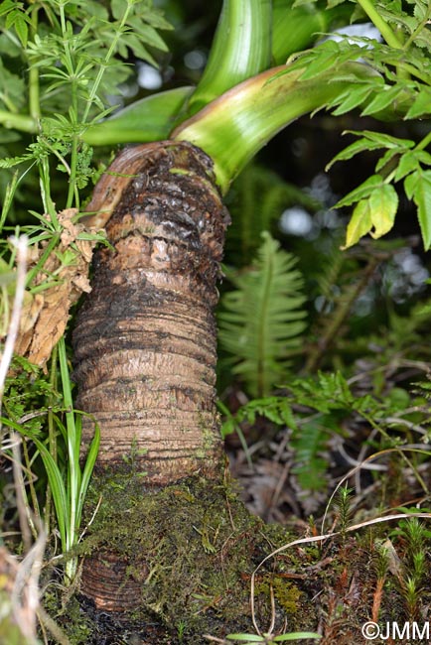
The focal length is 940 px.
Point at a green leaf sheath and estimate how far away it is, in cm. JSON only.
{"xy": [261, 114], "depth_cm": 57.4}
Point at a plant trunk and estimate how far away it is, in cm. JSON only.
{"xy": [153, 331], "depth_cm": 53.2}
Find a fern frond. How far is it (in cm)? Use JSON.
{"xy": [264, 318], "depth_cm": 81.5}
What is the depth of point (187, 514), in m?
0.506
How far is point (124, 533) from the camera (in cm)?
49.7
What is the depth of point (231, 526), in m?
0.516
